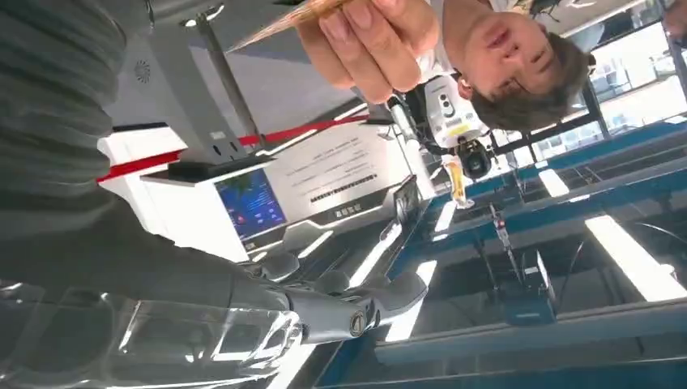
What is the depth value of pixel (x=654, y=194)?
2.18 m.
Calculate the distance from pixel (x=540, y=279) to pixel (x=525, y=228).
Straight line: 1.26 m.
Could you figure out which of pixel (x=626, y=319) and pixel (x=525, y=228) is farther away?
Pixel (x=525, y=228), by depth.
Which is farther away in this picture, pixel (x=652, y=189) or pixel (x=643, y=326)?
Pixel (x=652, y=189) is further away.
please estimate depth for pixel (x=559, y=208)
Its depth is about 2.48 m.
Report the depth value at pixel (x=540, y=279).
I'd estimate 1.52 m.
